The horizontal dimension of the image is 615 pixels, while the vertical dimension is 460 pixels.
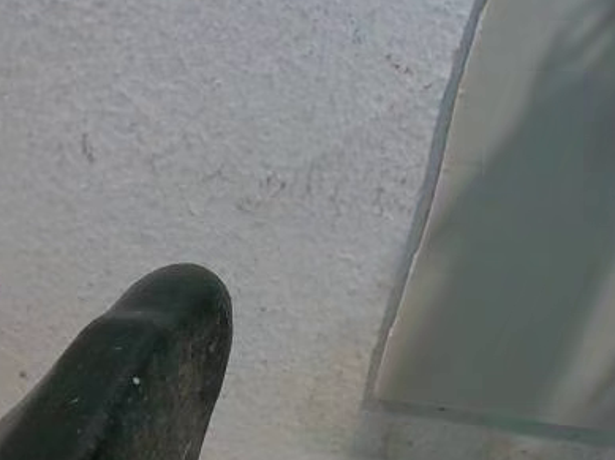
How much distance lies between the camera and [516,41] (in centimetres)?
17.0

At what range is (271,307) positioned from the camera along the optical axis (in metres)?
0.20

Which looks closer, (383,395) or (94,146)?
(94,146)

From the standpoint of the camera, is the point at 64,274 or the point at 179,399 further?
the point at 64,274

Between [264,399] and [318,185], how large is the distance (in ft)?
0.24

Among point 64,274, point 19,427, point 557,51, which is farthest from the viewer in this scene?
point 64,274

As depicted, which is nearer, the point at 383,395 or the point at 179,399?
the point at 179,399

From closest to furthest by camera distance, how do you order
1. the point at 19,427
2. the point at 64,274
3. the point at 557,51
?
1. the point at 19,427
2. the point at 557,51
3. the point at 64,274

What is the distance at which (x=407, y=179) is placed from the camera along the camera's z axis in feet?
0.61

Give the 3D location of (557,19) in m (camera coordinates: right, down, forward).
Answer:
(0.068, -0.057, 0.168)

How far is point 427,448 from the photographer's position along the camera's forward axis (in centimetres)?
21.8

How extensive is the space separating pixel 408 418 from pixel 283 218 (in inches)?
3.25

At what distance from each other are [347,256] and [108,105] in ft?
0.26

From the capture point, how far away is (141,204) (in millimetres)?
188

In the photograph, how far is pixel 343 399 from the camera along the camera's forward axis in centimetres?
21.1

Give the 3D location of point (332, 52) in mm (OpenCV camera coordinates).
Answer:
(7, -47, 173)

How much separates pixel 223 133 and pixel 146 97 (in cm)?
2.2

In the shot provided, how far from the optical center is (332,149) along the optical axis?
182 mm

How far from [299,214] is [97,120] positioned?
0.06m

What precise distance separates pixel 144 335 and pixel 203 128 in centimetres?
11.1

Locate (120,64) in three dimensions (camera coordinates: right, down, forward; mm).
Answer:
(-48, -43, 175)

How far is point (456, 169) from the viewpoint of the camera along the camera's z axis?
0.600 ft

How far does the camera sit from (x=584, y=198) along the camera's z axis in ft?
0.60
